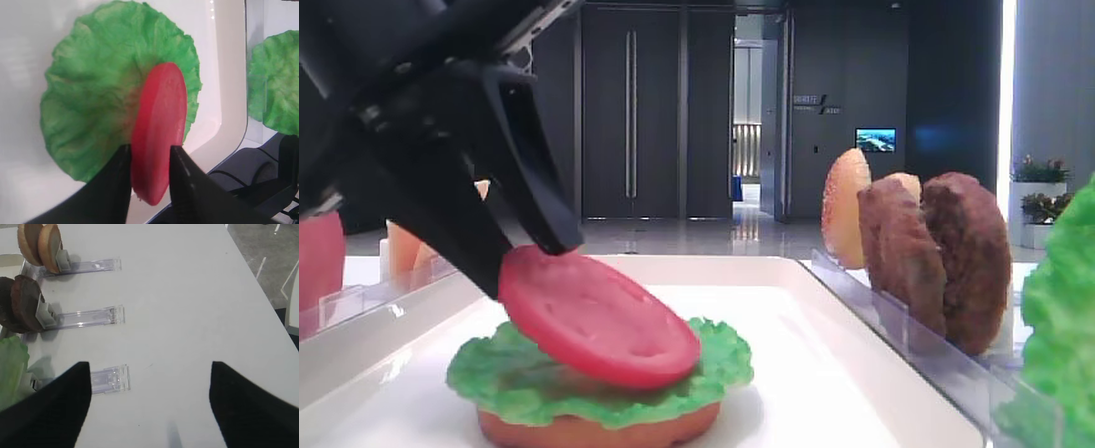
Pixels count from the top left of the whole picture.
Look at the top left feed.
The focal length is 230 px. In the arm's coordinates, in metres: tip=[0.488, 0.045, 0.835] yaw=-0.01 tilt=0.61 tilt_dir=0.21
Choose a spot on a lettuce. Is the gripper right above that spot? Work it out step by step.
Lettuce: pixel (93, 93)
Spot straight below the gripper: (151, 154)
Gap right in the picture ~ -0.018 m
Gap up in the picture ~ 0.030 m
Picture right, in the arm's axes = (cos(yaw), sin(yaw)) = (cos(-0.01), sin(-0.01)) = (1.000, -0.010)
Picture up, in the arm's axes = (-sin(yaw), cos(yaw)) = (0.010, 1.000)
Move = gap right * picture right + gap up * picture up = -0.018 * (1.000, -0.010) + 0.030 * (0.010, 1.000) = (-0.018, 0.030) m
New position = tip + move = (0.488, 0.045) + (-0.018, 0.030) = (0.470, 0.075) m
Distance to move = sqrt((-0.018)**2 + 0.030**2) = 0.035 m
Lined up (within 0.02 m)? 0.035 >= 0.02, so no
